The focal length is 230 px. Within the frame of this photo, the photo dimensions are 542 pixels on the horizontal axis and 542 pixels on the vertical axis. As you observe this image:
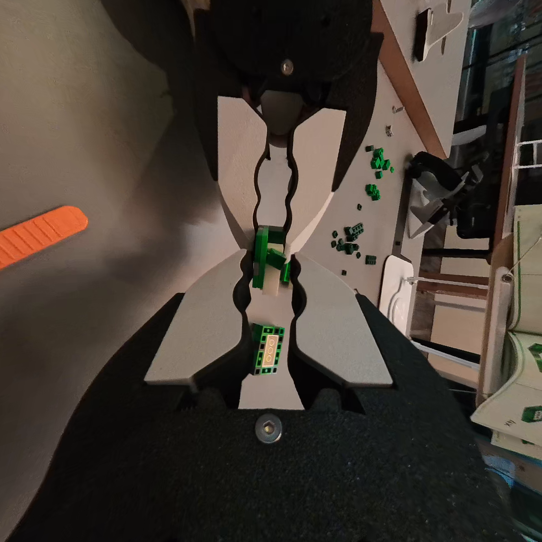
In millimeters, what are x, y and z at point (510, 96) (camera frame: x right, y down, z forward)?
(1454, -1057, 1379)

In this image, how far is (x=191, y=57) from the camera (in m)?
0.176

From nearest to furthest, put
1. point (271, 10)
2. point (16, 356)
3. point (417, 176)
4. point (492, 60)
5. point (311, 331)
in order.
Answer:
1. point (311, 331)
2. point (271, 10)
3. point (16, 356)
4. point (417, 176)
5. point (492, 60)

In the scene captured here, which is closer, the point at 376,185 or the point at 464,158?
the point at 376,185

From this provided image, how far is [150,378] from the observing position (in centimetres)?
6.3

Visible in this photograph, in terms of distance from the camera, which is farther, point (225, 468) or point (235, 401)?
point (235, 401)

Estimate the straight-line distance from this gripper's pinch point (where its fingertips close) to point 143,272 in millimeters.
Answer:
96

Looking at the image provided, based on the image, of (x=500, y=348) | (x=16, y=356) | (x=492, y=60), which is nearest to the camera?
(x=16, y=356)

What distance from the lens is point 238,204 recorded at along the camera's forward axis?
0.446 feet

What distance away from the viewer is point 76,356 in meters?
0.144

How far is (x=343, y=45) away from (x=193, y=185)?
0.130 metres

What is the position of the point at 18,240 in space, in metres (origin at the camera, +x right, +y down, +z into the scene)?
(-0.134, -0.016, 0.120)

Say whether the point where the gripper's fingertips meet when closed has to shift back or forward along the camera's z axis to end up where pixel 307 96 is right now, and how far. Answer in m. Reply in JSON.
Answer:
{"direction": "back", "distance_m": 0.026}

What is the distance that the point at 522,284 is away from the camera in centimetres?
32.5

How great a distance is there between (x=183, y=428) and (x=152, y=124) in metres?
0.190

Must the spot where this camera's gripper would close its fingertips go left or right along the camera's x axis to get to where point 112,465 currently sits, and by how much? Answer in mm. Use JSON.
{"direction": "left", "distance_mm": 31}

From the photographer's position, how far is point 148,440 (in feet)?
0.155

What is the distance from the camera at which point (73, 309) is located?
0.142m

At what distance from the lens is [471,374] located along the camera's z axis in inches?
114.97

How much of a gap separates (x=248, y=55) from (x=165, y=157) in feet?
0.309

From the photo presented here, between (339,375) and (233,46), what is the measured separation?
0.473 ft

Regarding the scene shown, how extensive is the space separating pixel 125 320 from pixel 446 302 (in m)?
3.992

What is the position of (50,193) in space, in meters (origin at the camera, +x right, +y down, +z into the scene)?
(-0.127, -0.045, 0.131)

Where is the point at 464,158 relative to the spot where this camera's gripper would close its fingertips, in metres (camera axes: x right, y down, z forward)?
(2.247, -1.299, 2.501)

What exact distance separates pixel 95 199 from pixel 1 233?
47mm

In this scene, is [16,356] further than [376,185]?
No

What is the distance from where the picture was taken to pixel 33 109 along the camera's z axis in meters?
0.124
